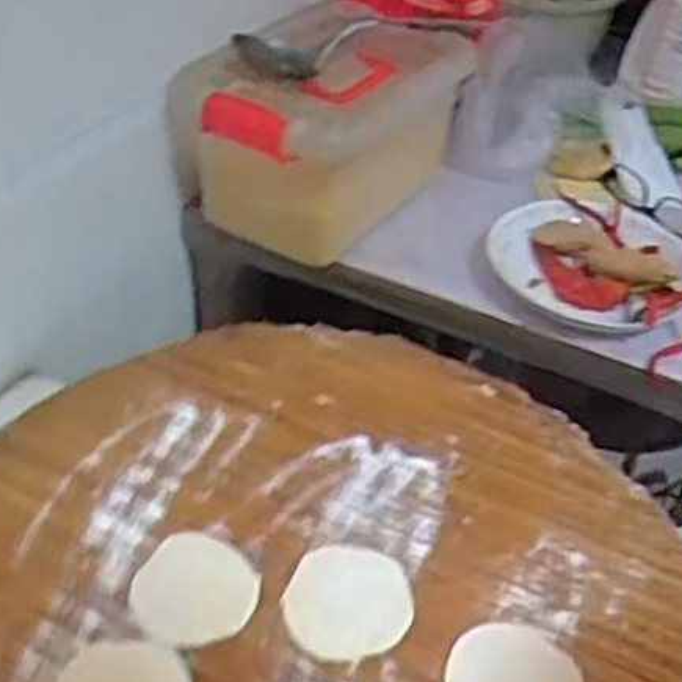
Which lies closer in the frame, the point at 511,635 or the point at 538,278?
the point at 511,635

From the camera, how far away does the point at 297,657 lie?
1.753ft

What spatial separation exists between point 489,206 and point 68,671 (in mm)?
717

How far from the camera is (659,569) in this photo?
0.581 m

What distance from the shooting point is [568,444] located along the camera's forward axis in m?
0.656

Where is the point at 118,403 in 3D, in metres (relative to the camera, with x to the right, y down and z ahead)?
(-0.148, 0.041, 0.678)

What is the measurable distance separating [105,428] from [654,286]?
1.609 feet

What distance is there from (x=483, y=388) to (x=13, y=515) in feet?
1.027

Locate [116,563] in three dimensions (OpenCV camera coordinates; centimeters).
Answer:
(-12.6, 12.5, 58.0)

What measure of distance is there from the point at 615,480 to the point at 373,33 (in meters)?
0.561

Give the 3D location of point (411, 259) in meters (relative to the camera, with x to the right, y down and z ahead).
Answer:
(0.070, -0.081, 0.971)

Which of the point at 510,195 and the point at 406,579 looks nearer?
the point at 406,579

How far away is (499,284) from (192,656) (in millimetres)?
467

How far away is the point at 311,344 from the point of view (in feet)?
2.402

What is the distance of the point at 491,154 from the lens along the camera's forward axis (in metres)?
1.078

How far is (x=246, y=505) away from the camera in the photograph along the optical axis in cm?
61.4

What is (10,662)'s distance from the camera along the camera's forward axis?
0.532 meters

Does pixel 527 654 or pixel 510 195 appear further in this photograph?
pixel 510 195

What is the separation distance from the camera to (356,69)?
1.017 m

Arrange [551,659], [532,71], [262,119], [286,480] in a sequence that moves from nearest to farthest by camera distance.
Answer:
[551,659] < [286,480] < [262,119] < [532,71]

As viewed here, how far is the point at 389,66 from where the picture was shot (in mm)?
1014

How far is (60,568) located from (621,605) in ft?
1.043

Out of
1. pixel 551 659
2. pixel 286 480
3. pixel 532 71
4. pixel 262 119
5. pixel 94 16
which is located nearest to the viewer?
pixel 551 659
